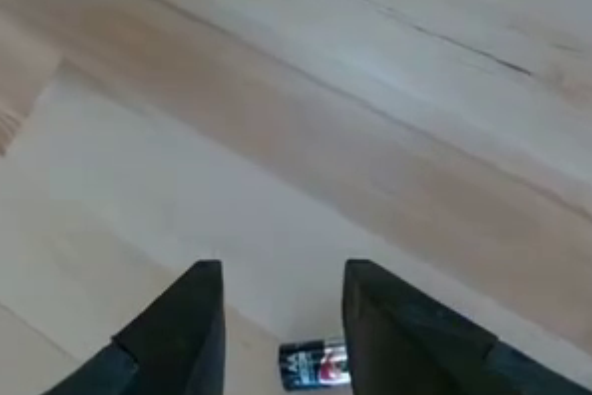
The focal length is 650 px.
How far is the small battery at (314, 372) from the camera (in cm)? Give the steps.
True span ≈ 1.4 cm
Endpoints: (311, 342), (316, 390)
Span in the image = √((316 − 311)² + (390 − 342)²) = 48 px
Distance from the camera = focal length × true span ÷ span in the image = 650 × 1.4 ÷ 48 = 19.0 cm
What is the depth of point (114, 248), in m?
0.223
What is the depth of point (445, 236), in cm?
19.7
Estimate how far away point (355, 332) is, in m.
0.097
